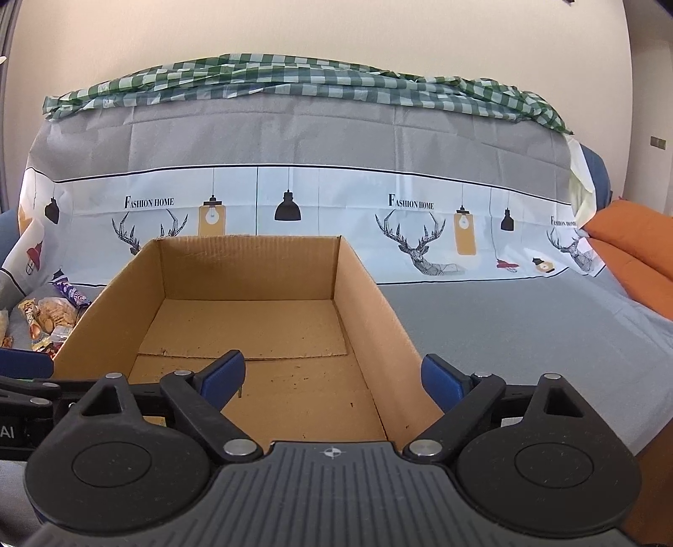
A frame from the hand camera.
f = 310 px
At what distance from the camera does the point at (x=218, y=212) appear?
roughly 63.9 cm
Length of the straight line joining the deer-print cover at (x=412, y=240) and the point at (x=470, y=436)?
roughly 70.8 cm
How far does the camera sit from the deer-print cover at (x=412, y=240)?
roughly 74.0 cm
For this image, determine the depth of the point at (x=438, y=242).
roughly 75.4 cm
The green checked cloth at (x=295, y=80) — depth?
roughly 60.9 cm
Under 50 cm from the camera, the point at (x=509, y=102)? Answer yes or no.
no
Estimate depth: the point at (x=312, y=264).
roughly 45.5 cm
